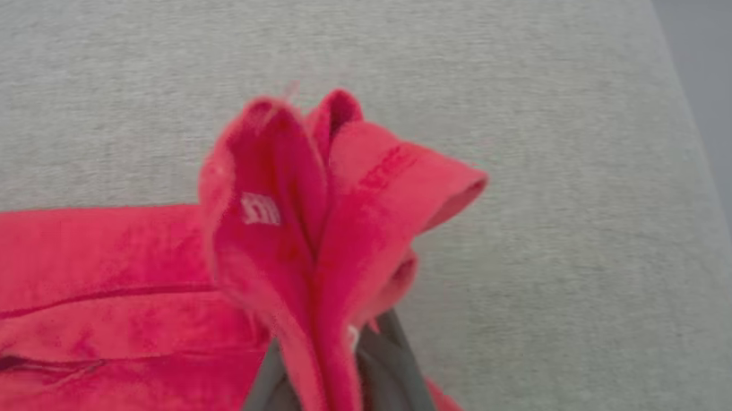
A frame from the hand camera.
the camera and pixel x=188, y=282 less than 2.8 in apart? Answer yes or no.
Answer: no
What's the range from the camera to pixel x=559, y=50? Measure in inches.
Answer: 9.7 in
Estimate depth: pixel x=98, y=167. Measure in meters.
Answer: 0.203 m
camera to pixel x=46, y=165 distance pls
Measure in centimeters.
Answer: 20.2 cm
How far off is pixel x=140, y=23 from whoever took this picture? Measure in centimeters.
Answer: 23.6 cm
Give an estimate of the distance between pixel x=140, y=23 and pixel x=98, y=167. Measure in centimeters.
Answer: 9.1 cm
